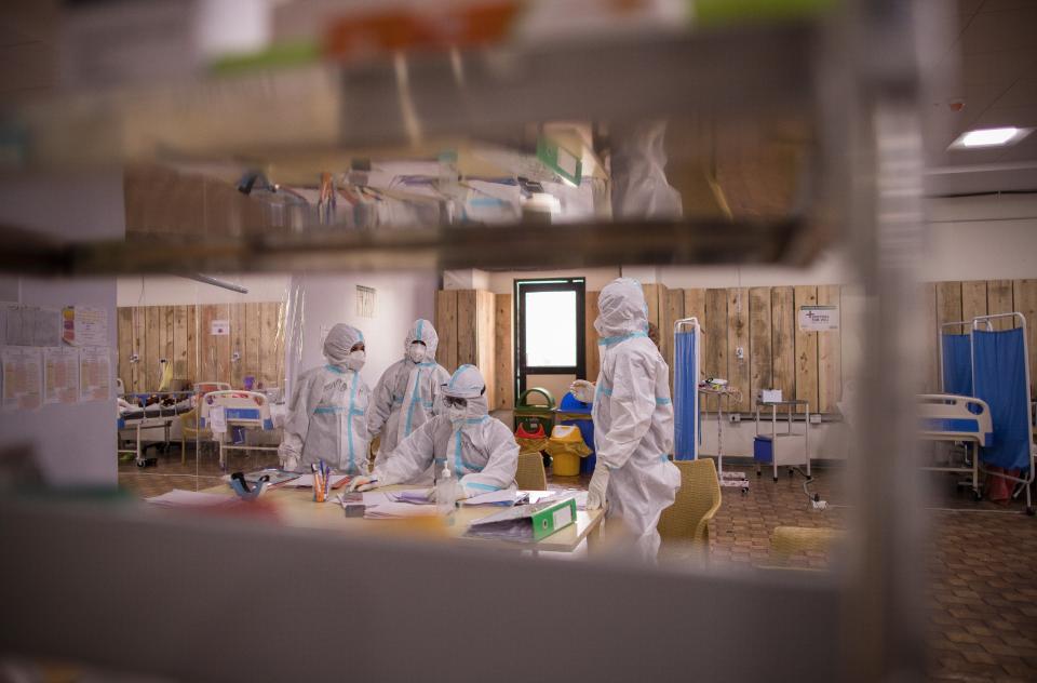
How much is the distance from the person in white ppe suit at (632, 418) to the bundle of papers on desk at (190, 499) in m?
1.95

Bigger object, the desk at (463, 517) or the bundle of papers on desk at (190, 499)? answer pls
desk

From this vantage point, how far off is the bundle of papers on desk at (190, 499) in m?
3.14

